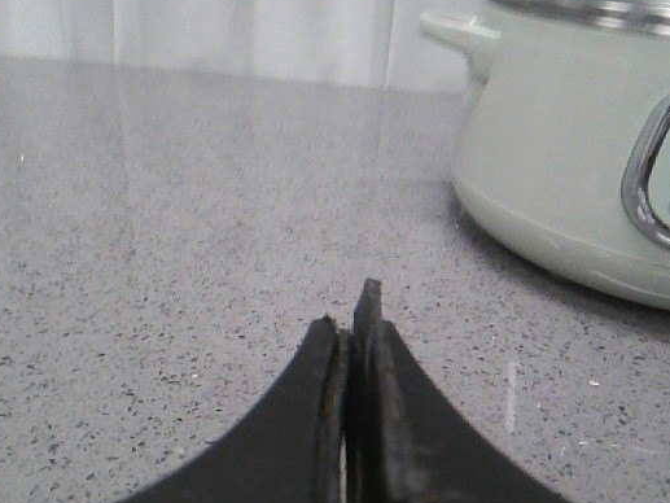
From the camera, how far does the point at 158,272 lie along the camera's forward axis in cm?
31.2

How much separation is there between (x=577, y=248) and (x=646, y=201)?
0.04 metres

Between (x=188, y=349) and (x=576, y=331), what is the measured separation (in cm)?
16.9

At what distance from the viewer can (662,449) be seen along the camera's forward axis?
0.22 meters

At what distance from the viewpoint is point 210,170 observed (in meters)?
0.45

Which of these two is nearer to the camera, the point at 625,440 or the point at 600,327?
the point at 625,440

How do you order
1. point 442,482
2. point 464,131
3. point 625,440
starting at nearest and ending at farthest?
point 442,482 → point 625,440 → point 464,131

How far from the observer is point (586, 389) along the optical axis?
249 mm

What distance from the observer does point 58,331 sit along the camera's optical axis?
264mm

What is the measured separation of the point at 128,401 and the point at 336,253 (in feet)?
0.47

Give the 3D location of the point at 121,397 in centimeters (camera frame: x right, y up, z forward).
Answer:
(-7.5, -5.1, 23.0)

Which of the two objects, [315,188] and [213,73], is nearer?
[315,188]

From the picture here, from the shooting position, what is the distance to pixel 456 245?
0.36 meters

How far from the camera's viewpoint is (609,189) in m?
0.27

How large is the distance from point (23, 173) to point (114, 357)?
224 millimetres

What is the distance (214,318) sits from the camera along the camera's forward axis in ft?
0.92

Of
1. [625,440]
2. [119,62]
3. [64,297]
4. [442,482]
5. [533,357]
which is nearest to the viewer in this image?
[442,482]

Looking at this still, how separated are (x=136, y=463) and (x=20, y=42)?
69.2 centimetres

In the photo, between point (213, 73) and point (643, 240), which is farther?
point (213, 73)

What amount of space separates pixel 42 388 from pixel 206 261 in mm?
109

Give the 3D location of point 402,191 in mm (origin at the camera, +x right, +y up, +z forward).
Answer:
(47, 42, 436)

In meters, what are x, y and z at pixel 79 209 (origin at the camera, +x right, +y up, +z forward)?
(-0.147, 0.025, 0.374)

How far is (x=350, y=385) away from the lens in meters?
0.11
